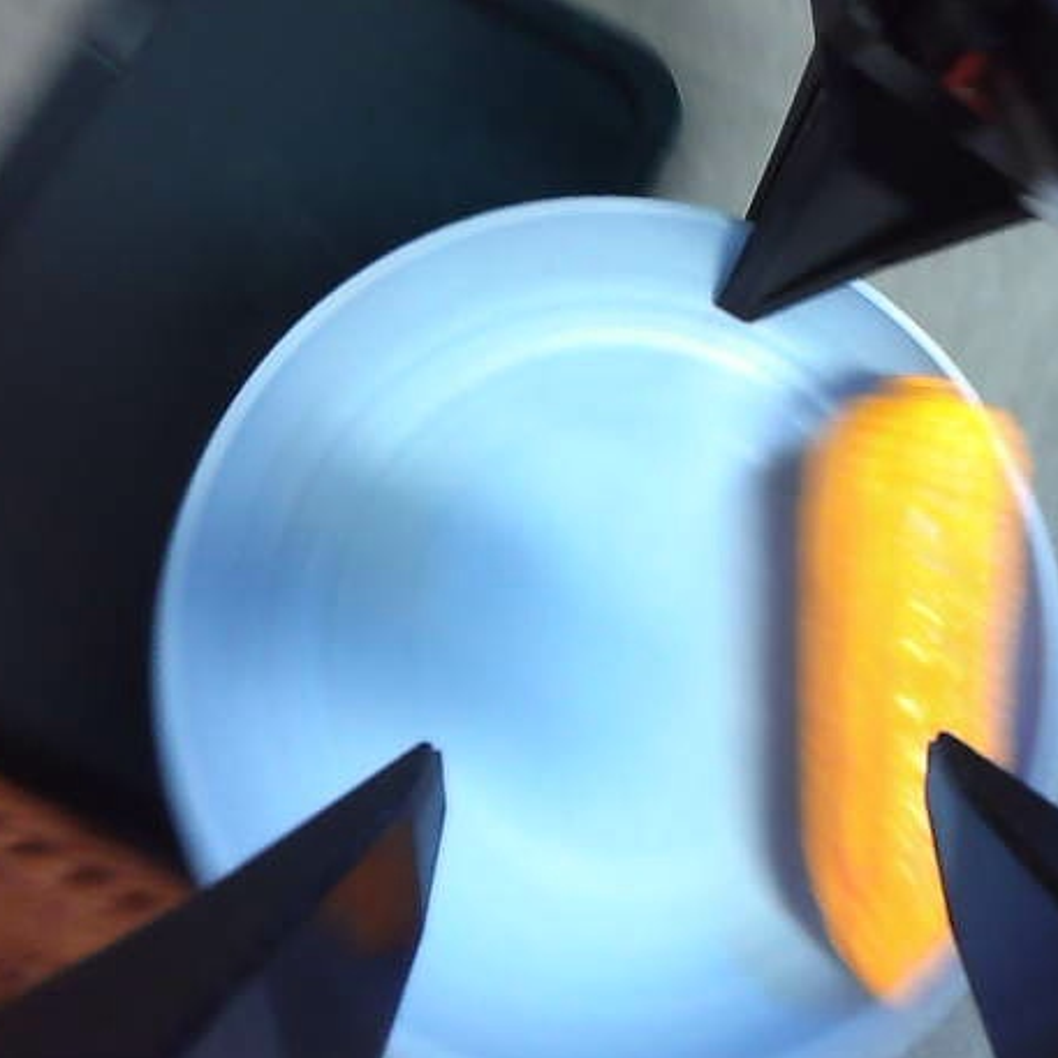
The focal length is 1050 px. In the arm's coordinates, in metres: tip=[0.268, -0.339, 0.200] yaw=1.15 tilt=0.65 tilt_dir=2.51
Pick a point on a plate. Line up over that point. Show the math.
Plate: at (512, 586)
Where the gripper would land: (616, 792)
Error right in the image ~ -0.024 m
Error up in the image ~ 0.045 m
Image right, in the arm's axes = (cos(yaw), sin(yaw)) = (cos(1.15), sin(1.15)) = (0.408, 0.913)
Image up, in the arm's axes = (-sin(yaw), cos(yaw)) = (-0.913, 0.408)
Move = error right * image right + error up * image up = -0.024 * (0.408, 0.913) + 0.045 * (-0.913, 0.408) = (-0.051, -0.004) m
New position = tip + move = (0.268, -0.339) + (-0.051, -0.004) = (0.217, -0.343) m
Distance to move = sqrt((-0.051)**2 + (-0.004)**2) = 0.051 m
Lined up to begin with (within 0.02 m)? 0.051 >= 0.02, so no
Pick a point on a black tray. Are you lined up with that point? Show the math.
Black tray: at (211, 237)
Where the gripper would land: (616, 792)
Error right in the image ~ -0.112 m
Error up in the image ~ 0.154 m
Image right, in the arm's axes = (cos(yaw), sin(yaw)) = (cos(1.15), sin(1.15)) = (0.408, 0.913)
Image up, in the arm's axes = (-sin(yaw), cos(yaw)) = (-0.913, 0.408)
Move = error right * image right + error up * image up = -0.112 * (0.408, 0.913) + 0.154 * (-0.913, 0.408) = (-0.186, -0.039) m
New position = tip + move = (0.268, -0.339) + (-0.186, -0.039) = (0.082, -0.378) m
Distance to move = sqrt((-0.186)**2 + (-0.039)**2) = 0.190 m
Lined up (within 0.02 m)? 0.190 >= 0.02, so no
